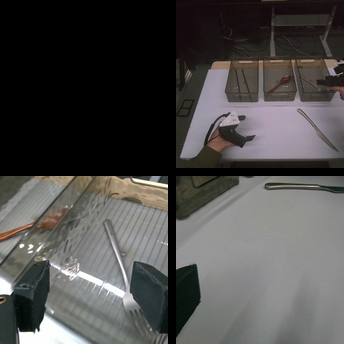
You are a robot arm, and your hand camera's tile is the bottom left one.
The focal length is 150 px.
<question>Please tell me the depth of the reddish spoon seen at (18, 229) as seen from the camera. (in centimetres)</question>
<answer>28.0 centimetres.</answer>
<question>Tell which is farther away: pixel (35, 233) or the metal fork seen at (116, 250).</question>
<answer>The metal fork seen at (116, 250).</answer>
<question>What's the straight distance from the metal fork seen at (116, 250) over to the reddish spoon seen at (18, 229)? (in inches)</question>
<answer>7.2 inches.</answer>
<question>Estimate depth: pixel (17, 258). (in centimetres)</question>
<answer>18.5 centimetres.</answer>
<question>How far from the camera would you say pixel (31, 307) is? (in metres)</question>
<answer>0.068 metres.</answer>
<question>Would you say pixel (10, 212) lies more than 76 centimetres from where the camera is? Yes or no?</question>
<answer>No.</answer>
